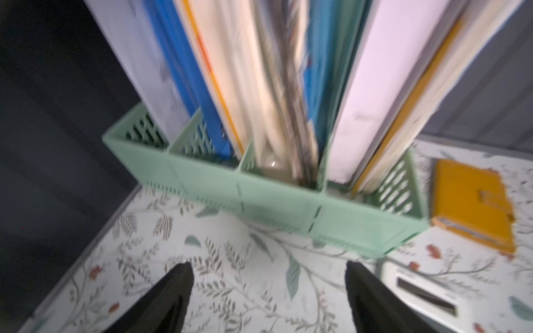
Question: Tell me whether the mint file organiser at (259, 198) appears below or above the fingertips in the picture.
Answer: Above.

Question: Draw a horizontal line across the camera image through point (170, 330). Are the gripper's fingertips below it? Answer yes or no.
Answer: No.

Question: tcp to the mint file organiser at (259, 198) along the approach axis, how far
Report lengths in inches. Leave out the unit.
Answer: 3.8

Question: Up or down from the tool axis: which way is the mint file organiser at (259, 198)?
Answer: down

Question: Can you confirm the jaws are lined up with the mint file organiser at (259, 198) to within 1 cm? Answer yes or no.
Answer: No.

